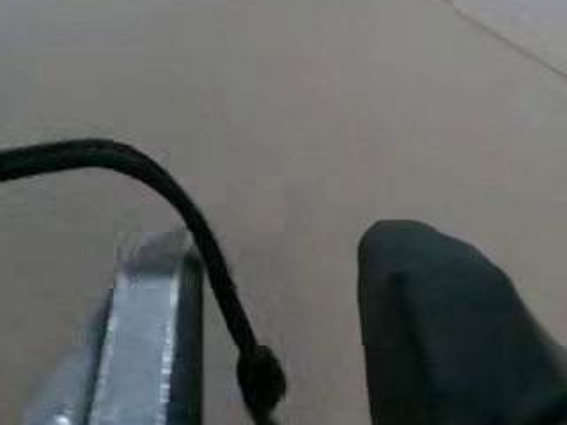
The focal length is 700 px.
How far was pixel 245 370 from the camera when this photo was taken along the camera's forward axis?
102 mm

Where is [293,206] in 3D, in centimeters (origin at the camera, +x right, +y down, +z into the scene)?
(0.2, -0.1, 13.6)

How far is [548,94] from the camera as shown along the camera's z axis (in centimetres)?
20.6

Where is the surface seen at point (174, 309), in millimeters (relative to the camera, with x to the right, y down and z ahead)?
(-11, 10, 70)

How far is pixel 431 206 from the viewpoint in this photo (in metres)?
0.160

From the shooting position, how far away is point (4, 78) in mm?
127

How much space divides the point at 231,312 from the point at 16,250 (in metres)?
0.034

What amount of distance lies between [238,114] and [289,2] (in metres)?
0.046

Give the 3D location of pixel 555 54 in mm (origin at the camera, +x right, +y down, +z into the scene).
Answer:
(81, -48, 217)

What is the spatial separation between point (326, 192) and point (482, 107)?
2.64 inches

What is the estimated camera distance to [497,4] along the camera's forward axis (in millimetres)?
219

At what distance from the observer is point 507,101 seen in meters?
0.196

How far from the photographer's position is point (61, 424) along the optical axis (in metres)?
0.060

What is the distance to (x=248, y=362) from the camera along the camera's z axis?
102 millimetres

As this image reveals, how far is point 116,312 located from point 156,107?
3.01 inches

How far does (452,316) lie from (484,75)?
0.142m

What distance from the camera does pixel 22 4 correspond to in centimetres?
14.1

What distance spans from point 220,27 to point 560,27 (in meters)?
0.121
